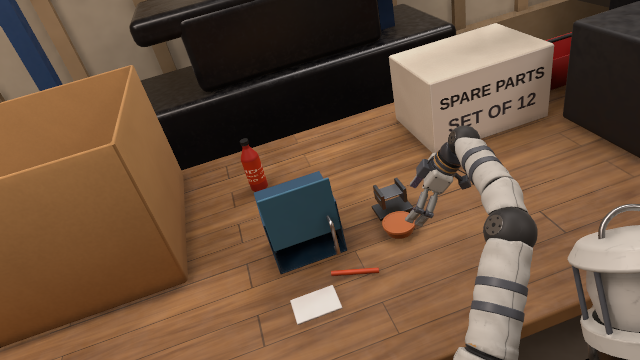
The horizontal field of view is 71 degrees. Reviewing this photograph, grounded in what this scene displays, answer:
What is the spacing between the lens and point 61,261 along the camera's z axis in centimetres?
127.0

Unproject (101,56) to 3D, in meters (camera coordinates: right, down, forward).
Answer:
(-1.572, -0.888, 3.230)

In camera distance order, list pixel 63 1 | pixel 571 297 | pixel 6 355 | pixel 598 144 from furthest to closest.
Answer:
pixel 63 1
pixel 598 144
pixel 6 355
pixel 571 297

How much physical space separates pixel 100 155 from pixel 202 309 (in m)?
0.524

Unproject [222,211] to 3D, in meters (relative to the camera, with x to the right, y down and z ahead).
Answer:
(-0.372, 0.120, 1.713)

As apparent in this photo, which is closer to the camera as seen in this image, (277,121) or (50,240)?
(50,240)

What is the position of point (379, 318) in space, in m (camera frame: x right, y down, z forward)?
(0.155, 0.362, 1.173)

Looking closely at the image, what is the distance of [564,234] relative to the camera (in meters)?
1.278

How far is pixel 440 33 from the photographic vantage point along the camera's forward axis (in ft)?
9.142

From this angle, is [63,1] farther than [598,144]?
Yes

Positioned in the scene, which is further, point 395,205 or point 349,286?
point 395,205

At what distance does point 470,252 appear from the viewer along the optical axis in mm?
1294

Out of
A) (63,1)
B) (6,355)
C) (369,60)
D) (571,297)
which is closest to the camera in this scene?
(571,297)

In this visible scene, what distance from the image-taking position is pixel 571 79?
164.4 cm

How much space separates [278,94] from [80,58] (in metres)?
1.583

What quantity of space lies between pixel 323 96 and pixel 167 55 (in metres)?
1.318

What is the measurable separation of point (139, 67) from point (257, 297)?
2.610 metres

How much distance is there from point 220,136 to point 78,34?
4.483 ft

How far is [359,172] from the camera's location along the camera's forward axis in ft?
5.706

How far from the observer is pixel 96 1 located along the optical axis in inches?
120.11

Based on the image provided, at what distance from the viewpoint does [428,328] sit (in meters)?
1.119

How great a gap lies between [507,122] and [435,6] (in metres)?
2.342

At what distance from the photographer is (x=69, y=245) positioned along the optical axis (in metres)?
1.252
